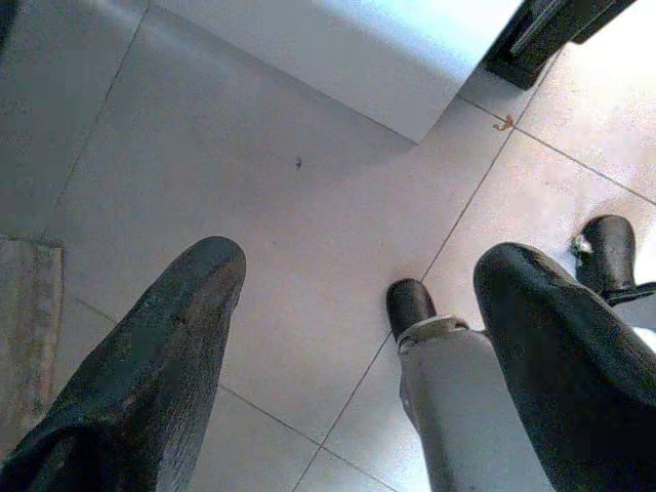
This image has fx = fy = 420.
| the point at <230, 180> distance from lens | 64.8 cm |
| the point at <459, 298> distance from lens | 62.2 cm |
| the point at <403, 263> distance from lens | 62.5 cm |
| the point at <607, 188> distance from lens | 59.2 cm |
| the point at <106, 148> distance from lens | 67.8 cm |
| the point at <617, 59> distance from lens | 58.3 cm |
